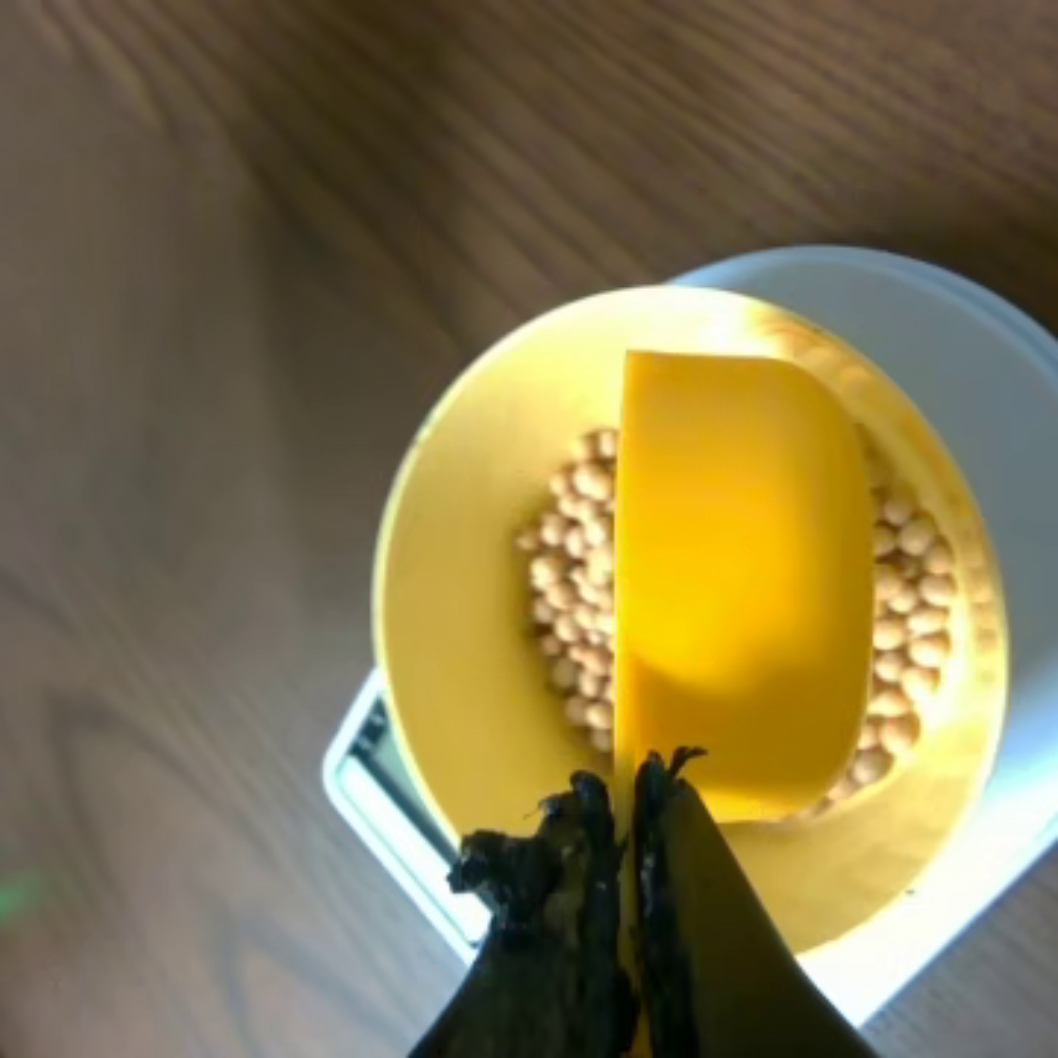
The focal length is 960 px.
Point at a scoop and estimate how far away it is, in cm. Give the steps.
Position in the image: (745, 515)
Opposite edges: (743, 357), (743, 818)
Size in the image = 818 - 357 = 461 px
True size: about 6.0 cm
Distance from the camera = focal length * true size / size in the image = 960 * 6.0 / 461 = 12.5 cm
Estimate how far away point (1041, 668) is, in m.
0.177
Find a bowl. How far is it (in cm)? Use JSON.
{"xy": [492, 747], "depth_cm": 20.0}
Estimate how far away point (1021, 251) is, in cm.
21.2
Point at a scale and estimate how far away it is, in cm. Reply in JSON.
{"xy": [1006, 398], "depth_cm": 17.8}
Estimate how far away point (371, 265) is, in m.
0.296
